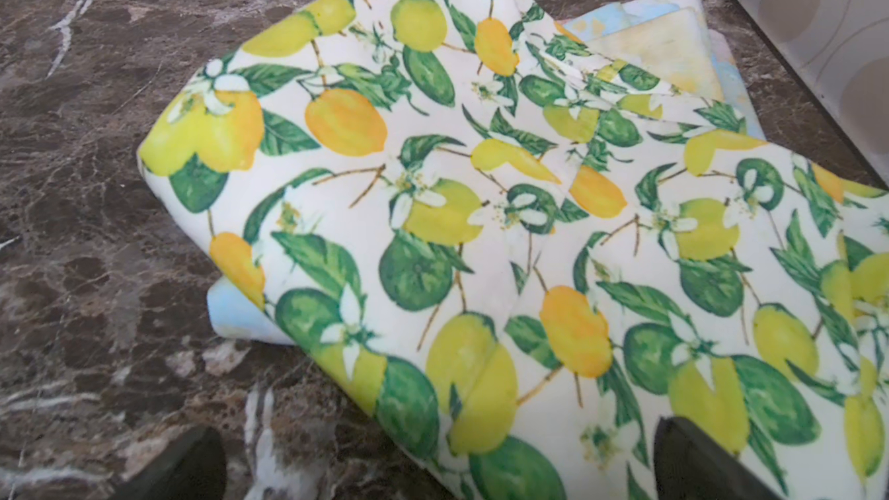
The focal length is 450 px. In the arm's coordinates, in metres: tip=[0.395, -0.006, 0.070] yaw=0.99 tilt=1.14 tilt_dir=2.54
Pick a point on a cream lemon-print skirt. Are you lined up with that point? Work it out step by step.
Cream lemon-print skirt: pixel (527, 209)
Spot straight below the gripper: (435, 456)
Gap right in the picture ~ 0.029 m
Gap up in the picture ~ 0.062 m
Picture right, in the arm's axes = (cos(yaw), sin(yaw)) = (cos(0.99), sin(0.99)) = (0.549, 0.836)
Picture up, in the arm's axes = (-sin(yaw), cos(yaw)) = (-0.836, 0.549)
Move = gap right * picture right + gap up * picture up = 0.029 * (0.549, 0.836) + 0.062 * (-0.836, 0.549) = (-0.036, 0.058) m
Goal = tip + move = (0.395, -0.006) + (-0.036, 0.058) = (0.359, 0.052) m
Distance to move = sqrt((-0.036)**2 + 0.058**2) = 0.068 m
Lined up (within 0.02 m)? 0.068 >= 0.02, so no
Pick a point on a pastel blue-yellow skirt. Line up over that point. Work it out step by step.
Pastel blue-yellow skirt: pixel (671, 38)
Spot straight below the gripper: (435, 456)
Gap right in the picture ~ 0.117 m
Gap up in the picture ~ 0.171 m
Picture right, in the arm's axes = (cos(yaw), sin(yaw)) = (cos(0.99), sin(0.99)) = (0.549, 0.836)
Picture up, in the arm's axes = (-sin(yaw), cos(yaw)) = (-0.836, 0.549)
Move = gap right * picture right + gap up * picture up = 0.117 * (0.549, 0.836) + 0.171 * (-0.836, 0.549) = (-0.079, 0.192) m
Goal = tip + move = (0.395, -0.006) + (-0.079, 0.192) = (0.316, 0.186) m
Distance to move = sqrt((-0.079)**2 + 0.192**2) = 0.208 m
Lined up before moving (within 0.02 m)? 0.208 >= 0.02, so no
